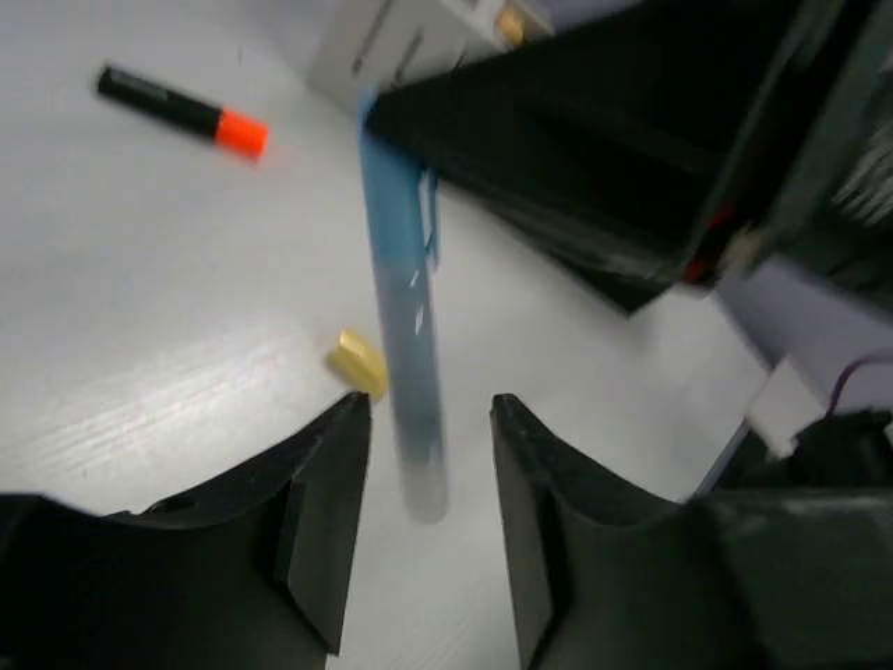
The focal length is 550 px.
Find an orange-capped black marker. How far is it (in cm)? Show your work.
Position in the image: (225, 126)
Edge pixels: (176, 126), (188, 95)
Size in the image = sqrt((188 - 176)**2 + (126 - 95)**2) = 33 px
Real size ~ 2.3 cm
Distance from the camera = focal length * real size / size in the image = 550 * 2.3 / 33 = 38.3 cm
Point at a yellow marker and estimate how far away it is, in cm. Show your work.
Position in the image: (355, 359)
Edge pixels: (347, 382), (375, 349)
Size in the image = sqrt((375 - 347)**2 + (382 - 349)**2) = 43 px
Real size ~ 2.8 cm
Distance from the camera = focal length * real size / size in the image = 550 * 2.8 / 43 = 35.8 cm
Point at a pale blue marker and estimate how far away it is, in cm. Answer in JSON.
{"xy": [392, 175], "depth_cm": 13.1}
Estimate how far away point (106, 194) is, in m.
0.317
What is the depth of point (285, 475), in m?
0.088
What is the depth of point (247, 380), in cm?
31.0
